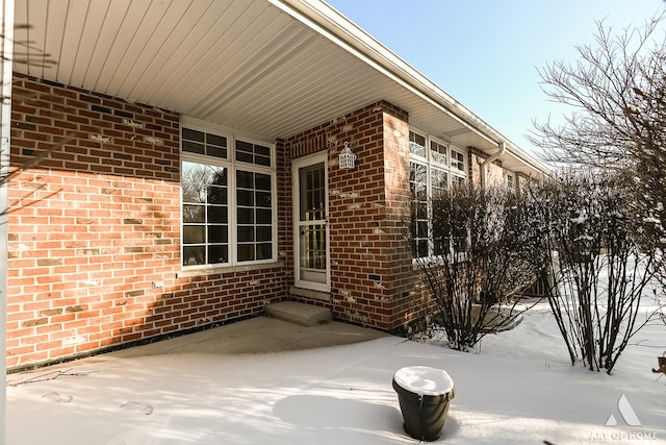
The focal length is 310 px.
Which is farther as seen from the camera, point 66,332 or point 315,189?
point 315,189

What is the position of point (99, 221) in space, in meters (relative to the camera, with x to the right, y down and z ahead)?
(-2.67, -0.01, 3.56)

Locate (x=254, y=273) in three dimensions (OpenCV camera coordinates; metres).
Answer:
(-1.25, 0.81, 4.98)

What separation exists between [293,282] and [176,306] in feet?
6.24

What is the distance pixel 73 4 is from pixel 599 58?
6.27 meters

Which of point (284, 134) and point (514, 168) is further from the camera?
point (514, 168)

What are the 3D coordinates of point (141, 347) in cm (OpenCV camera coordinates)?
(-229, 149, 371)

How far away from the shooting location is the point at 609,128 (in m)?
4.58

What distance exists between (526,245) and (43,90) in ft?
18.0

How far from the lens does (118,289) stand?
12.0ft

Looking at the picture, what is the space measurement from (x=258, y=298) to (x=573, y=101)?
19.4 feet

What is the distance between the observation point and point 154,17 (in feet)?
8.05

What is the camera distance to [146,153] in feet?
13.0

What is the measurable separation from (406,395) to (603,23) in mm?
5696

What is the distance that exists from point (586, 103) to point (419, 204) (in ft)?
10.3

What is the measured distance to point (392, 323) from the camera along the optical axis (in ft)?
13.4

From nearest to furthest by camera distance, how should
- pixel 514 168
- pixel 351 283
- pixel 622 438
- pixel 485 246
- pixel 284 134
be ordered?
pixel 622 438, pixel 485 246, pixel 351 283, pixel 284 134, pixel 514 168

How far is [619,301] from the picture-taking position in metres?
2.98

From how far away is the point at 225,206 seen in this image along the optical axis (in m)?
4.76

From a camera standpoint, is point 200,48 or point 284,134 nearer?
point 200,48

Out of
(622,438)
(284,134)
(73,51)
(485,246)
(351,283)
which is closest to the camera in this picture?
(622,438)

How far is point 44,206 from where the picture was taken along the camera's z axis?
3.22 meters

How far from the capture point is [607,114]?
4387 millimetres
